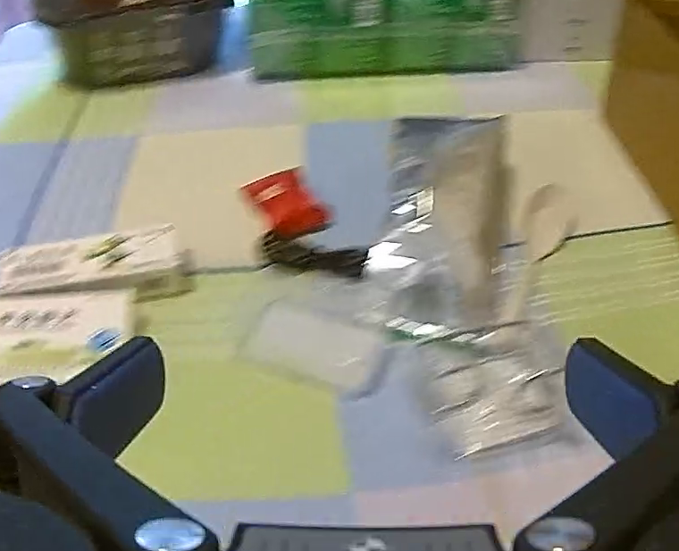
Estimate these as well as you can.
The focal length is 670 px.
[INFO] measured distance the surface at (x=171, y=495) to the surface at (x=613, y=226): 0.363 metres
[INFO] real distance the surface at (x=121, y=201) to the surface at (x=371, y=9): 0.289 metres
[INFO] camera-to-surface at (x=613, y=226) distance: 0.478 metres
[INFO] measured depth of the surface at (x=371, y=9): 0.583 metres
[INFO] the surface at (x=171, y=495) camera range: 0.324 metres
